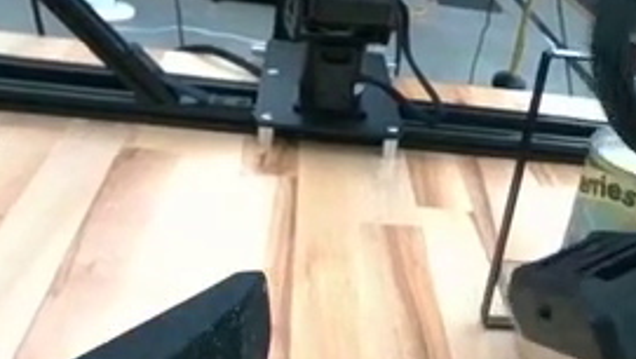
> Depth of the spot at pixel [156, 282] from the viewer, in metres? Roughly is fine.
0.48 m
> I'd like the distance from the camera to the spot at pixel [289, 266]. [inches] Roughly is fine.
20 in
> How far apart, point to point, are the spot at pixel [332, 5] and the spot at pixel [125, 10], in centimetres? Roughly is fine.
39 cm
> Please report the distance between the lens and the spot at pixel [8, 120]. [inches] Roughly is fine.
26 in
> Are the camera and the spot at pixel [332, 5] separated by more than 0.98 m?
nope
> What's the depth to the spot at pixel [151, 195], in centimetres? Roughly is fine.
57 cm
